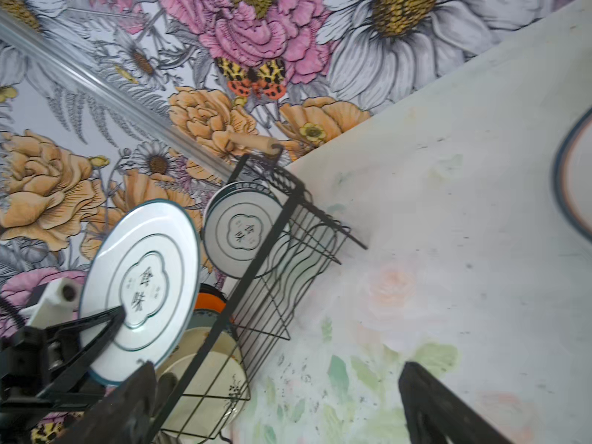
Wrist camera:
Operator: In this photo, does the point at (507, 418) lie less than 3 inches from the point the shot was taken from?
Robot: No.
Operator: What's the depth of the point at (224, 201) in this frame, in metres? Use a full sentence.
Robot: From the lens, the point at (224, 201) is about 0.475 metres away.
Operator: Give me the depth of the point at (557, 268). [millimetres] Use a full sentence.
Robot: The depth of the point at (557, 268) is 216 millimetres.
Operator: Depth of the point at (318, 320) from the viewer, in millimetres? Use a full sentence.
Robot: The point at (318, 320) is at a depth of 380 millimetres.
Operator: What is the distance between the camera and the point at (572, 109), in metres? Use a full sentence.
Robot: The range from the camera to the point at (572, 109) is 0.263 metres.
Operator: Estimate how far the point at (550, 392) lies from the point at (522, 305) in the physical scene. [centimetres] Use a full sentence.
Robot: Measured point to point, the point at (522, 305) and the point at (550, 392) are 5.9 centimetres apart.
